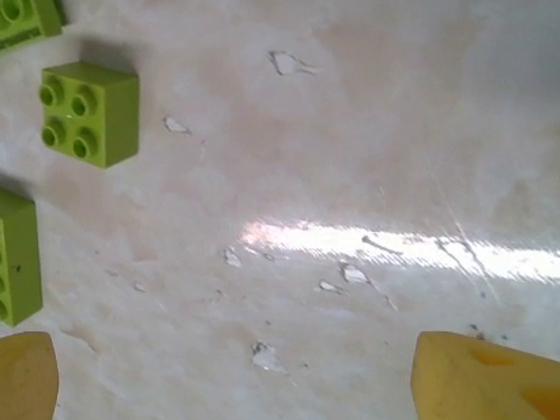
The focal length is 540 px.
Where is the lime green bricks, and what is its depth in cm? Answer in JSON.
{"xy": [89, 112], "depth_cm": 18.7}
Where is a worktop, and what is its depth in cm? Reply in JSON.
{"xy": [409, 27], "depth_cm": 14.5}
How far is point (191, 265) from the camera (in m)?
0.215
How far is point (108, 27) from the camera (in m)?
0.200
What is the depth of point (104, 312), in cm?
25.5
